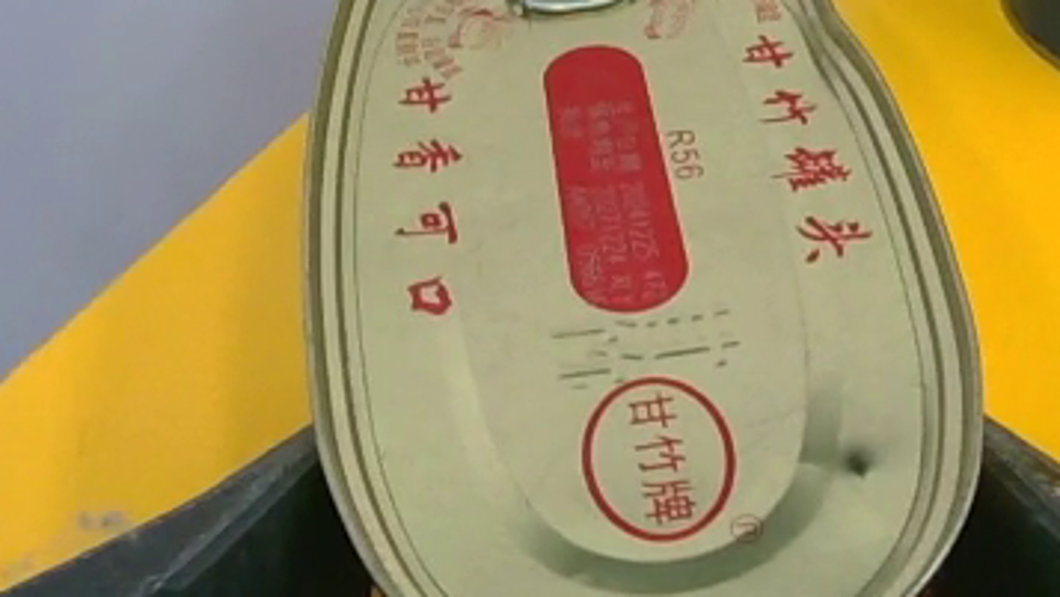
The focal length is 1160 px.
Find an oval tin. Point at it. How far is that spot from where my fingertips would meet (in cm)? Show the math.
Where the fingertips would meet: pixel (647, 421), depth ≈ 14.9 cm
Oval tin: pixel (651, 399), depth ≈ 11.6 cm
Forward = object depth − fingertip depth = 11.6 − 14.9 = -3.3 cm
Right of the fingertips ≈ 0.1 cm
Down from the fingertips ≈ -0.6 cm
Total distance = √(forward² + right² + down²) = √((-3.3)² + 0.1² + (-0.6)²) = 3.4 cm
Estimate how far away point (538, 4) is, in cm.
15.5
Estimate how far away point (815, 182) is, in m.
0.133
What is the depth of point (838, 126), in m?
0.139
